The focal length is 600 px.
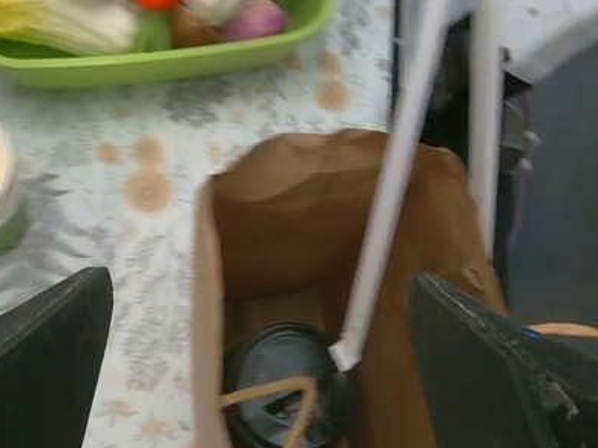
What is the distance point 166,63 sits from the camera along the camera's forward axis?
1.762 feet

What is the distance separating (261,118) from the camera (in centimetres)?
61.8

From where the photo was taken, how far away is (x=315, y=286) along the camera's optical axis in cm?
53.2

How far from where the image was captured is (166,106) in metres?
0.60

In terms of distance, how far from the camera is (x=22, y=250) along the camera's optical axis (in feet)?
1.72

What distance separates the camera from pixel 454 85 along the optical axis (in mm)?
530

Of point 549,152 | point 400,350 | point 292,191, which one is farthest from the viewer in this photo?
point 549,152

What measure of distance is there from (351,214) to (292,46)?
290 millimetres

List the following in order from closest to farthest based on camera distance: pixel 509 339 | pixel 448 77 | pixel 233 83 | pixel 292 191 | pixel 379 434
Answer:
pixel 509 339, pixel 292 191, pixel 379 434, pixel 448 77, pixel 233 83

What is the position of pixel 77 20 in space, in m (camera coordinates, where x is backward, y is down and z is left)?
(-0.525, -0.183, 0.199)

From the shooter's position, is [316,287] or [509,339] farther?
[316,287]

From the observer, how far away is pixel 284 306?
0.54m

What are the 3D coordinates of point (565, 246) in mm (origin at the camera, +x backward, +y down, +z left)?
(-648, 23, -280)

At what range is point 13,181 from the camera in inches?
16.47

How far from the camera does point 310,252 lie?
408 millimetres

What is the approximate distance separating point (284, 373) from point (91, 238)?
0.24 m

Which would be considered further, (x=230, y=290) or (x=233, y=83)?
(x=233, y=83)

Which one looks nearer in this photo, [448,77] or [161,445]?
[161,445]

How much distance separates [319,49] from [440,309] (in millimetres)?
573

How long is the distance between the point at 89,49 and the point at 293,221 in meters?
0.33

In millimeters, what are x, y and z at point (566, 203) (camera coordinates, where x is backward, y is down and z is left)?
(-667, -23, -289)

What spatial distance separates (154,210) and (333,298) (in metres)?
0.19

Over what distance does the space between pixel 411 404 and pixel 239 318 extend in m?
0.20
